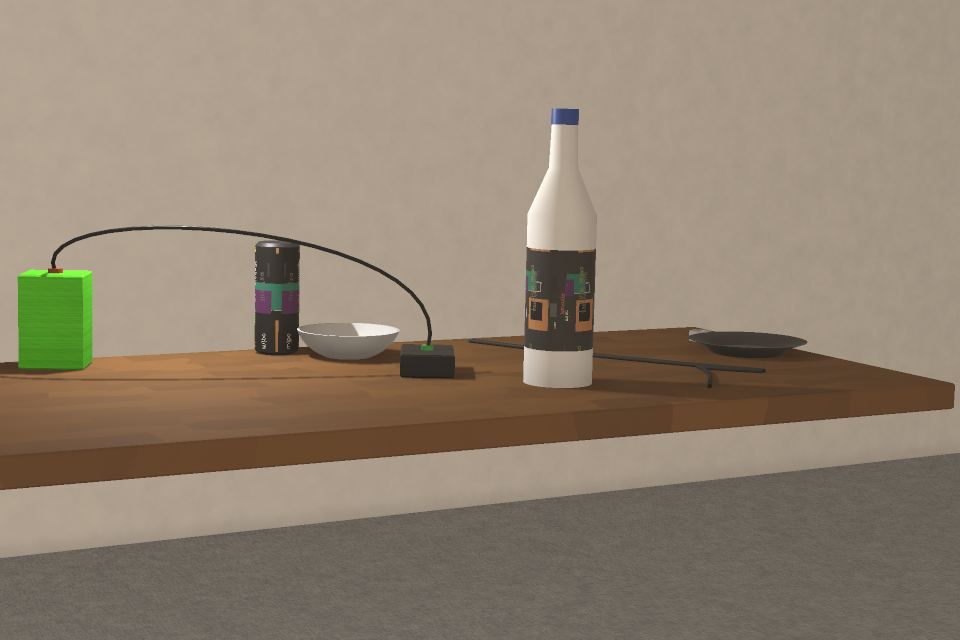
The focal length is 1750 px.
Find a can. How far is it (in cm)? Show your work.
Position in the image: (277, 297)
Opposite edges: (277, 240), (277, 354)
Size in pixels = 354 - 240 = 114 px
True size ≈ 13.6 cm
Distance from the camera = focal length × true size / size in pixels = 1750 × 13.6 / 114 = 208.8 cm
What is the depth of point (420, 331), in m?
4.664
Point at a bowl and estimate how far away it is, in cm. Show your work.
Position in the image: (348, 344)
Opposite edges: (304, 341), (392, 341)
Size in pixels = 392 - 304 = 88 px
True size ≈ 10.3 cm
Distance from the camera = focal length × true size / size in pixels = 1750 × 10.3 / 88 = 204.8 cm
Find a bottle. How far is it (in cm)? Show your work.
Position in the image: (560, 268)
Opposite edges: (557, 387), (565, 109)
Size in pixels = √((565 - 557)² + (387 - 109)²) = 278 px
True size ≈ 30.1 cm
Distance from the camera = focal length × true size / size in pixels = 1750 × 30.1 / 278 = 189.5 cm
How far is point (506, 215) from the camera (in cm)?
475.2
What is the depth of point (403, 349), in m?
1.981
